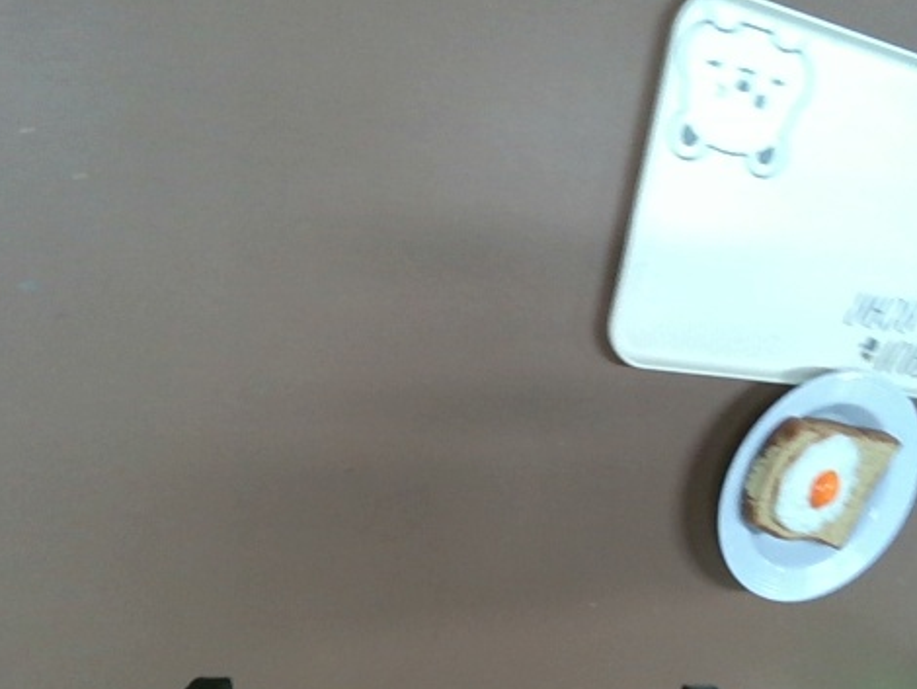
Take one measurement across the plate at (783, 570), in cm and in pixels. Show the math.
Real size ≈ 21.8 cm
Opposite edges: (734, 573), (908, 400)
Size in pixels = √((908 − 734)² + (573 − 400)²) = 245 px
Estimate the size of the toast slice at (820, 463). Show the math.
Real size ≈ 11.0 cm
Opposite edges: (780, 538), (843, 423)
Size in pixels = √((843 − 780)² + (538 − 423)²) = 131 px
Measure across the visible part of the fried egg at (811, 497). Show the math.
Real size ≈ 9.1 cm
Opposite edges: (794, 532), (842, 436)
Size in pixels = √((842 − 794)² + (532 − 436)²) = 107 px
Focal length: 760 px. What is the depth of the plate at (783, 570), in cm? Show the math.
Distance = focal length × real size / size in pixels = 760 × 21.8 / 245 = 67.6 cm
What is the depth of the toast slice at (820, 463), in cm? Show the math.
Distance = focal length × real size / size in pixels = 760 × 11.0 / 131 = 63.8 cm
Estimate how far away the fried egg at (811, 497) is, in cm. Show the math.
Distance = focal length × real size / size in pixels = 760 × 9.1 / 107 = 64.6 cm
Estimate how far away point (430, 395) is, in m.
0.543
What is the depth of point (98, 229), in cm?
43.8
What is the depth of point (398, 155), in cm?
48.2
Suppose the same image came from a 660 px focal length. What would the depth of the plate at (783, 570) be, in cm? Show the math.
Distance = focal length × real size / size in pixels = 660 × 21.8 / 245 = 58.7 cm
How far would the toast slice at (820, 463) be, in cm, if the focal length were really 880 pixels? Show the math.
Distance = focal length × real size / size in pixels = 880 × 11.0 / 131 = 73.9 cm
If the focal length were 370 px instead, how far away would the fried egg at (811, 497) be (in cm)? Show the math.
Distance = focal length × real size / size in pixels = 370 × 9.1 / 107 = 31.5 cm
